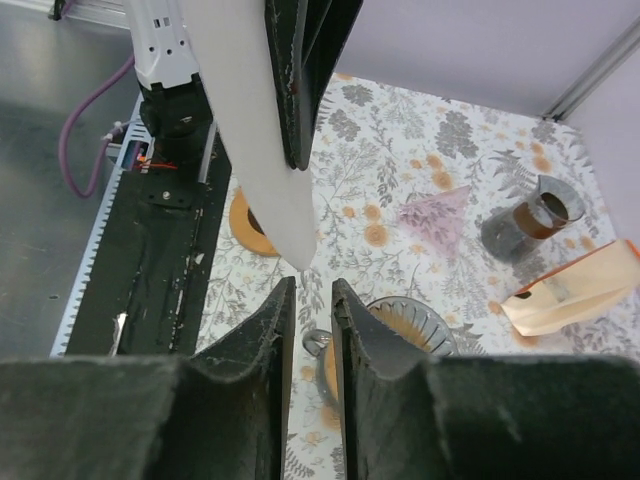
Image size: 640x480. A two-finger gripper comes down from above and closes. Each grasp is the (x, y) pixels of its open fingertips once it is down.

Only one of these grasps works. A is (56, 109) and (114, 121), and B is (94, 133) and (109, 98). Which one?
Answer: A

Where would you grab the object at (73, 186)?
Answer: [[47, 98], [112, 121]]

